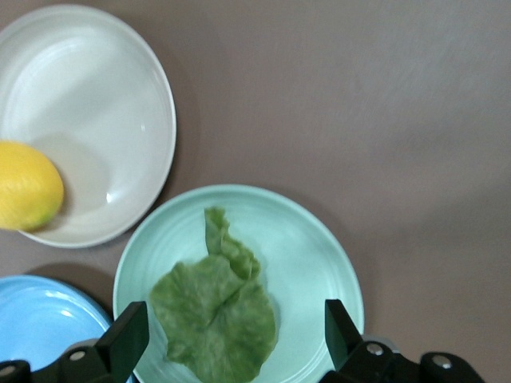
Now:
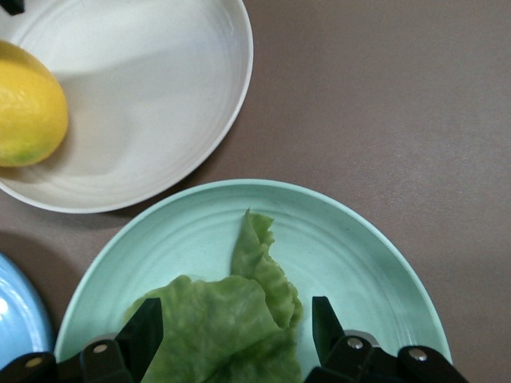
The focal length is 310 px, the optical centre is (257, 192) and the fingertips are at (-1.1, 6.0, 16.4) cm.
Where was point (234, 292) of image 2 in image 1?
[211, 266]
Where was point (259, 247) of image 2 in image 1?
[219, 232]
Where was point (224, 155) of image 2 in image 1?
[180, 166]
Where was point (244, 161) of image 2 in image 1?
[196, 168]
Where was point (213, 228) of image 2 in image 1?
[188, 224]
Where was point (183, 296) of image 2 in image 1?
[182, 275]
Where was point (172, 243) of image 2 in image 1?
[165, 242]
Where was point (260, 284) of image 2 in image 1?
[225, 256]
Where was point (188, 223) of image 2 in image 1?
[169, 226]
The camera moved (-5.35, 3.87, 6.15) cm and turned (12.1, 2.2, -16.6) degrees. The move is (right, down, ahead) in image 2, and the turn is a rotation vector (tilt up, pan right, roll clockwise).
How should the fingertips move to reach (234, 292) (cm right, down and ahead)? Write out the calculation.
In image 1: (211, 266)
Lens distortion: small
With the camera's turn undone = (211, 266) rotated by (-12.1, -2.2, 16.6) degrees = (164, 320)
Shift in x = 164 - 234 = -70 px
Pixels from centre = 164 - 257 = -93 px
Depth = (focal length * move right - pixels from centre * move ahead) / shift = (310 * (-5.35) - (-93) * 6.15) / (-70) = (-1658.5 - (-571.95)) / (-70) = -1086.55 / (-70) = 15.5 cm
Right of the camera = (x - centre x) * depth / focal length = (234 - 257) * 15.5 / 310 = -1.1 cm
Down from the camera = (y - centre y) * depth / focal length = (292 - 192) * 15.5 / 310 = 5.0 cm
From the fingertips = (right, down, depth) - fingertips = (-1.1, 5.0, 15.5) - (-1.1, 6.0, 16.4) = (0.0, -1.0, -0.9) cm
Between the fingers? yes
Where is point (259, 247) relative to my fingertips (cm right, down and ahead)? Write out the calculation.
In image 1: (219, 232)
Lens distortion: small
With the camera's turn undone = (219, 232) rotated by (-12.1, -2.2, 16.6) degrees = (185, 286)
Shift in x = 185 - 259 = -74 px
Pixels from centre = 185 - 257 = -72 px
Depth = (focal length * move right - pixels from centre * move ahead) / shift = (310 * (-5.35) - (-72) * 6.15) / (-74) = (-1658.5 - (-442.8)) / (-74) = -1215.7 / (-74) = 16.4 cm
Right of the camera = (x - centre x) * depth / focal length = (259 - 257) * 16.4 / 310 = 0.1 cm
Down from the camera = (y - centre y) * depth / focal length = (247 - 192) * 16.4 / 310 = 2.9 cm
From the fingertips = (right, down, depth) - fingertips = (0.1, 2.9, 16.4) - (-1.1, 6.0, 16.4) = (1.2, -3.1, 0.0) cm
Between the fingers? no
